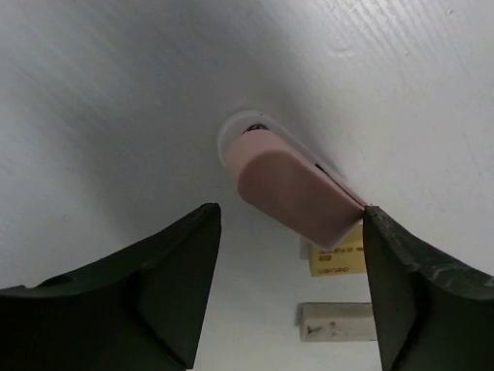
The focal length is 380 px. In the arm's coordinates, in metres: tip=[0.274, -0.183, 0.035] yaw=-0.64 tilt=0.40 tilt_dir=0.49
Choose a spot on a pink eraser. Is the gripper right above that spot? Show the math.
Pink eraser: pixel (279, 181)
Going straight down, the gripper lands at: (289, 212)
Offset right in the picture ≈ -0.004 m
Offset up in the picture ≈ 0.021 m
Picture right, in the arm's axes = (cos(yaw), sin(yaw)) = (cos(-0.64), sin(-0.64)) = (0.802, -0.597)
Picture up, in the arm's axes = (-sin(yaw), cos(yaw)) = (0.597, 0.802)
Move = offset right * picture right + offset up * picture up = -0.004 * (0.802, -0.597) + 0.021 * (0.597, 0.802) = (0.009, 0.019) m
Target = tip + move = (0.274, -0.183) + (0.009, 0.019) = (0.283, -0.164) m
Length of the move = sqrt(0.009^2 + 0.019^2) = 0.021 m
Lined up (within 0.02 m)? 0.021 >= 0.02, so no
